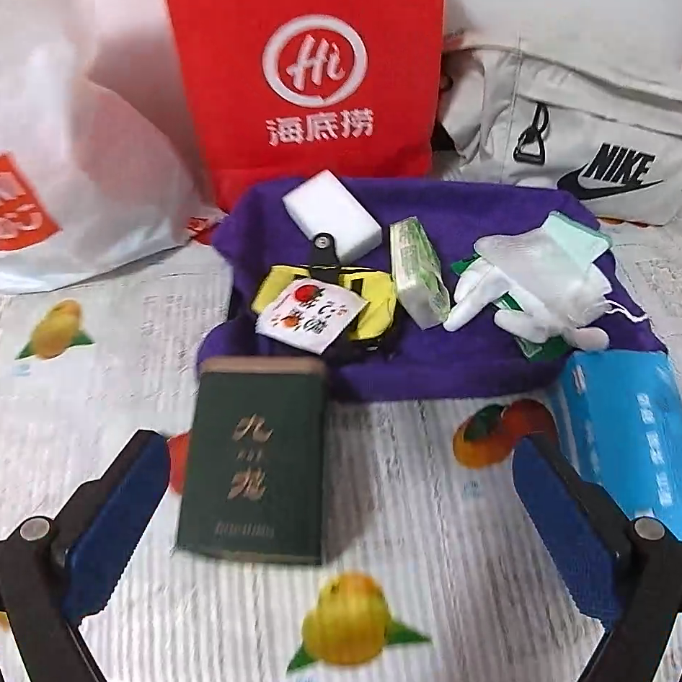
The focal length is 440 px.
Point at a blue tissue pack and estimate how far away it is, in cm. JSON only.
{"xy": [638, 447], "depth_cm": 22.6}
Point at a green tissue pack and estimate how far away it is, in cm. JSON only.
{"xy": [418, 274], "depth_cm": 31.5}
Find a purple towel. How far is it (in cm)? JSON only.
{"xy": [436, 368], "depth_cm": 29.1}
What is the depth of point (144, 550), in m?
0.248
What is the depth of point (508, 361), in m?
0.294
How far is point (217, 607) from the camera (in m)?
0.228
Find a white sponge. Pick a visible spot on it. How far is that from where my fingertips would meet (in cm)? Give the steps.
Where the fingertips would meet: at (341, 428), depth: about 13.1 cm
White sponge: at (331, 216), depth: about 36.7 cm
Forward = object depth - fingertip depth = 36.7 - 13.1 = 23.6 cm
Right of the fingertips: about -0.8 cm
Down from the fingertips: about -11.6 cm
Straight-line distance = sqrt(forward^2 + right^2 + down^2) = sqrt(23.6^2 + (-0.8)^2 + (-11.6)^2) = 26.3 cm
